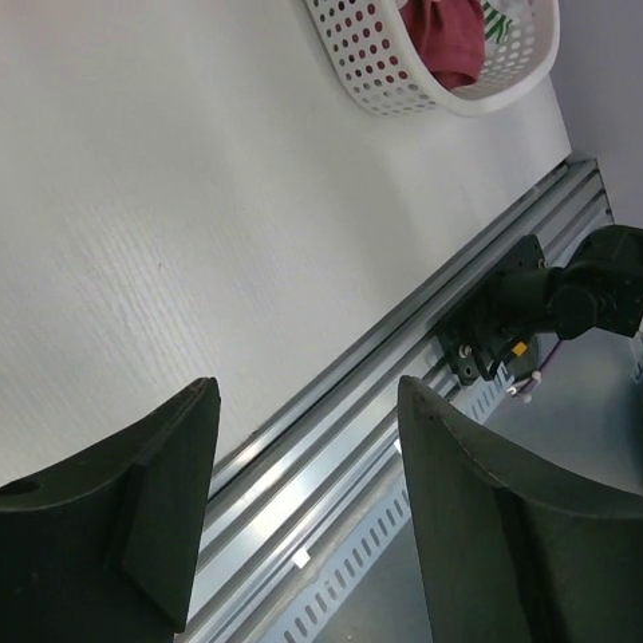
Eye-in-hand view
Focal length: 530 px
(1) Suppose the picture is shown in a mirror. Does the dark red garment at [446, 27] then appear on the left?
Solution: Yes
(2) If a crop mistakenly cut the part of the dark red garment at [446, 27] out of the photo, which half was kept, left or right?
Solution: Left
